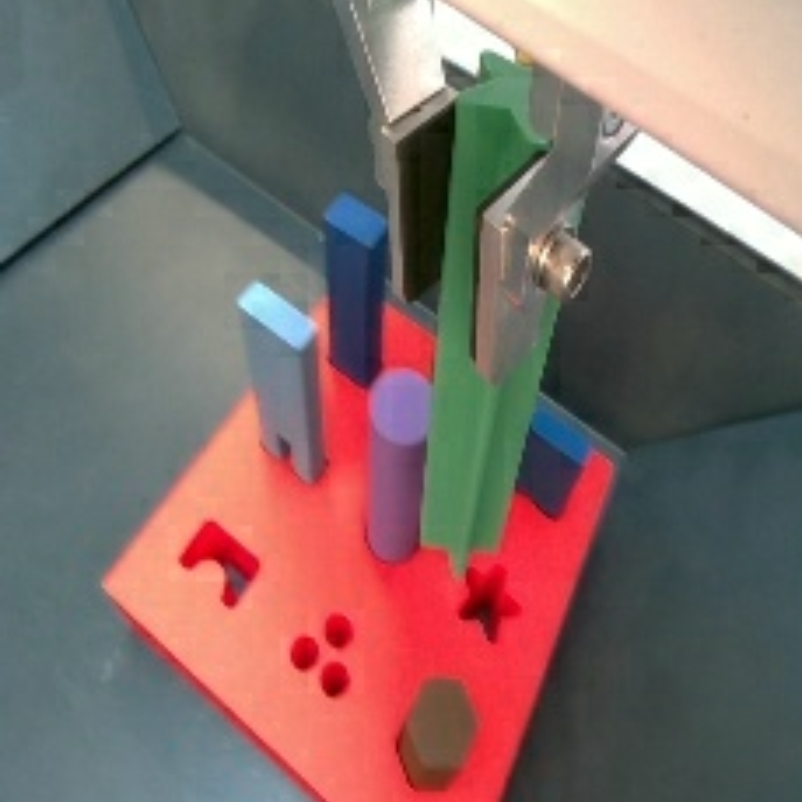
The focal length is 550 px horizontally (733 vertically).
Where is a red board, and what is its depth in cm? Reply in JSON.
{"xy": [334, 716], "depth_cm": 28.8}
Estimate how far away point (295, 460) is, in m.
0.335
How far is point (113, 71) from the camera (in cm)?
50.8
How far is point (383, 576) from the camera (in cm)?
32.5
